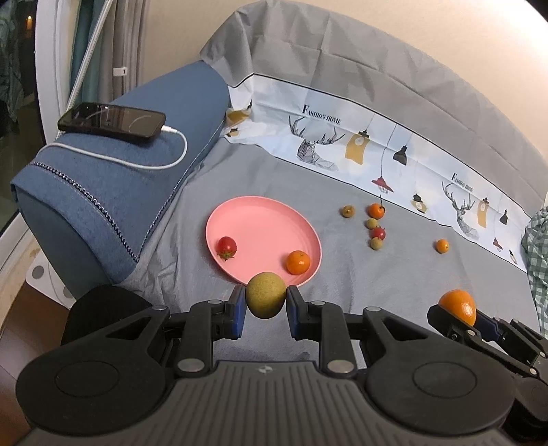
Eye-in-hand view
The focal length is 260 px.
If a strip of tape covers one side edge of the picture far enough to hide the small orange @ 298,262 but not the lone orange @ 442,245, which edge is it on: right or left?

left

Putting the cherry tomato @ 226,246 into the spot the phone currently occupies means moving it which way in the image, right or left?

left

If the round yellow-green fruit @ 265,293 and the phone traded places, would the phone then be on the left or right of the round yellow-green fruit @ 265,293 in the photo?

right

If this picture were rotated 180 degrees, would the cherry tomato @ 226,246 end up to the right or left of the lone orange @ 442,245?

right

